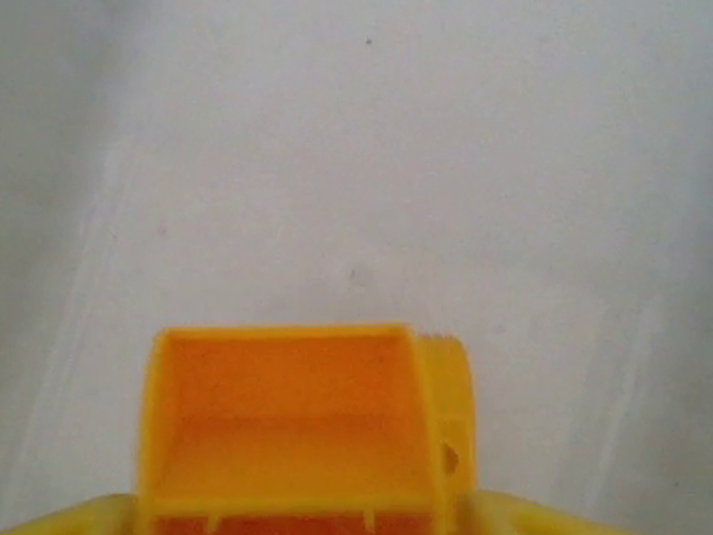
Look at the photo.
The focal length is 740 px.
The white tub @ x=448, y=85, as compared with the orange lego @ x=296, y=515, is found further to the right in the image.
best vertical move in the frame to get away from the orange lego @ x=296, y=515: down
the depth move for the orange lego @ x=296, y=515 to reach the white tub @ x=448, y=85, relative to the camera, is farther
